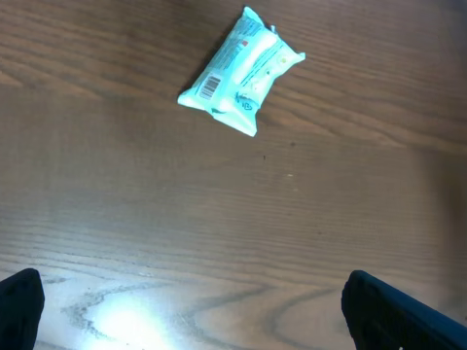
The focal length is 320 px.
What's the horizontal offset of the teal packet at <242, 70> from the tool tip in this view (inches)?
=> The lateral move that lines the hand up with the teal packet at <242, 70> is 2.0 in right.
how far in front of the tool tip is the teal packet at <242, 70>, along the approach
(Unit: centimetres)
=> Along the tool axis, the teal packet at <242, 70> sits beyond the tool tip by 26.1 cm.
